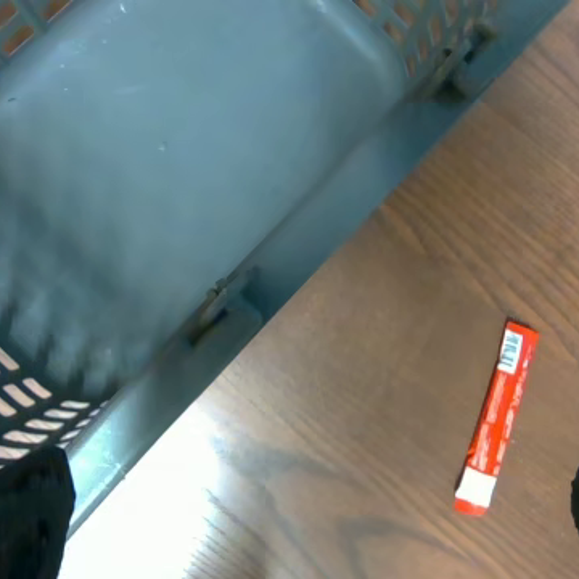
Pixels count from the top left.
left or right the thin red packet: Right.
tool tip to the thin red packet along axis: 25.7 centimetres.
